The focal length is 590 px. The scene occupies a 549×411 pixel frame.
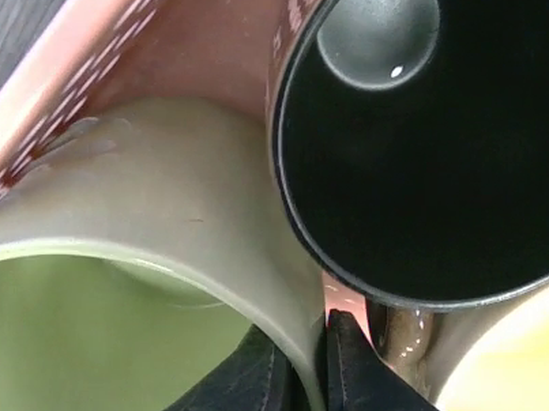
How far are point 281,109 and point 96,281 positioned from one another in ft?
0.367

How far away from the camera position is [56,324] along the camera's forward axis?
161mm

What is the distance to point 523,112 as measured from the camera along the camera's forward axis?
0.127 m

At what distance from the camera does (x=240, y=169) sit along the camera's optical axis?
5.32 inches

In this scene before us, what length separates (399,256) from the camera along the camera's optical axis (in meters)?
0.115

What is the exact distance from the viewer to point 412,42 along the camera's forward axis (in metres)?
0.161

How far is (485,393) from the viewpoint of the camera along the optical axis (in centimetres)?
19.3

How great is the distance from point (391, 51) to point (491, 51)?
3.0 cm

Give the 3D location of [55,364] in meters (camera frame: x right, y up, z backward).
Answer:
(-0.057, -0.042, -0.156)

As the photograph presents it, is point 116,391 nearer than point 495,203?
No

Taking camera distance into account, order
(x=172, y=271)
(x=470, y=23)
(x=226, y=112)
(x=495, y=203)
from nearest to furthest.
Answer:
(x=172, y=271), (x=495, y=203), (x=470, y=23), (x=226, y=112)

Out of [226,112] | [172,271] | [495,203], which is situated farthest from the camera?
[226,112]

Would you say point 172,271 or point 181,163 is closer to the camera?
point 172,271

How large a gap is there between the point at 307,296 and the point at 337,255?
1.7 centimetres

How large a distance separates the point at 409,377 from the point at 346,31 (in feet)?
0.299

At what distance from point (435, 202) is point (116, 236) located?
0.232ft

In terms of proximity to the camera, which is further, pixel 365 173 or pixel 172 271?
pixel 365 173

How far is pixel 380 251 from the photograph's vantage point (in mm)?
114

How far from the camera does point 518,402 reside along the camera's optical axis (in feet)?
0.607

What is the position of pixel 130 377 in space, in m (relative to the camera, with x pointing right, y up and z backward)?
(-0.041, -0.049, -0.167)

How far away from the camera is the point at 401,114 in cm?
16.1

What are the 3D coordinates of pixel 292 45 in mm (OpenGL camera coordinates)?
(3, 21, -81)
